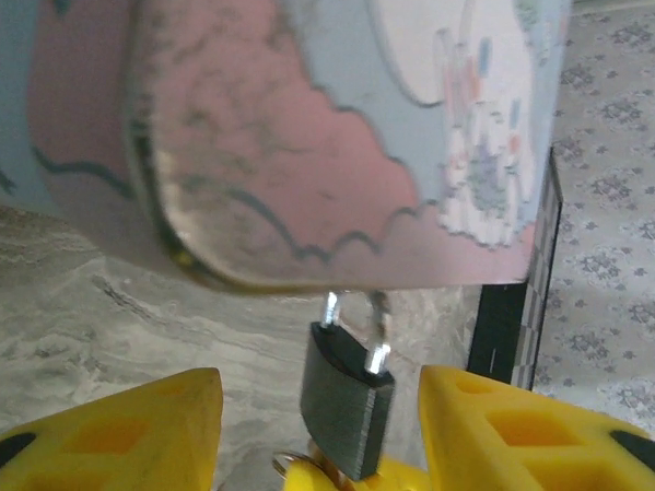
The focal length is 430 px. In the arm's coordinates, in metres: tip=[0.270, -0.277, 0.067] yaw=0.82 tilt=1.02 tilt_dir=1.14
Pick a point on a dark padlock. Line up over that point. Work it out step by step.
Dark padlock: at (347, 395)
Where the gripper would land: (167, 337)
Gap right in the picture ~ 0.011 m
Gap up in the picture ~ -0.006 m
Picture right, in the arm's axes = (cos(yaw), sin(yaw)) = (cos(0.82), sin(0.82)) = (0.682, 0.731)
Picture up, in the arm's axes = (-sin(yaw), cos(yaw)) = (-0.731, 0.682)
Move = gap right * picture right + gap up * picture up = 0.011 * (0.682, 0.731) + (-0.006) * (-0.731, 0.682) = (0.012, 0.004) m
Goal = tip + move = (0.270, -0.277) + (0.012, 0.004) = (0.282, -0.273) m
Distance to move = sqrt(0.012**2 + 0.004**2) = 0.013 m
Lined up already (within 0.02 m)? 0.013 < 0.02, so yes
